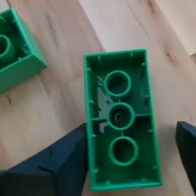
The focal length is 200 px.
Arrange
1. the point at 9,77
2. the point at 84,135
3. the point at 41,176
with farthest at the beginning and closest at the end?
1. the point at 9,77
2. the point at 84,135
3. the point at 41,176

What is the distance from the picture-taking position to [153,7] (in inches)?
4.86

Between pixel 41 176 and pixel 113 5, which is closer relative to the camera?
pixel 41 176

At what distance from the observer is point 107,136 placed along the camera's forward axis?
104 mm

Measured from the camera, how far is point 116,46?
0.122 metres

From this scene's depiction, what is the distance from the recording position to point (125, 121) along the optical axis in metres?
0.101

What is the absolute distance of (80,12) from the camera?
5.12 inches

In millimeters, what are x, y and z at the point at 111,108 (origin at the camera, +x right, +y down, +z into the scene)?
(7, 5, 93)

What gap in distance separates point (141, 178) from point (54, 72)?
0.079 m

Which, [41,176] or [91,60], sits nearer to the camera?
[41,176]

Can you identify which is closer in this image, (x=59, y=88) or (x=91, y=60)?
(x=91, y=60)

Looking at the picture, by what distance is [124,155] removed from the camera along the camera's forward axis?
9.8cm

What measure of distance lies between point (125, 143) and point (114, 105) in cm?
2.2

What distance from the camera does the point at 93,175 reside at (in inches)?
3.43

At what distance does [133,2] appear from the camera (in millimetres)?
126

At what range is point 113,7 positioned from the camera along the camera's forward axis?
0.127 metres

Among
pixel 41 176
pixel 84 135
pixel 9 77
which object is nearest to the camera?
pixel 41 176

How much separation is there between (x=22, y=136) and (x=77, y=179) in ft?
0.181

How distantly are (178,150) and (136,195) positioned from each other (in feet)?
0.110

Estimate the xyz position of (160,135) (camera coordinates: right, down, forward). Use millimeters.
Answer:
(36, 21, 110)

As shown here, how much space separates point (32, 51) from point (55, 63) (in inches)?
0.90

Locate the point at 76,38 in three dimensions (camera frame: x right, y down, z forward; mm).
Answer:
(-13, -38, 127)

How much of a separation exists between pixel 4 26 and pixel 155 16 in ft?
0.295
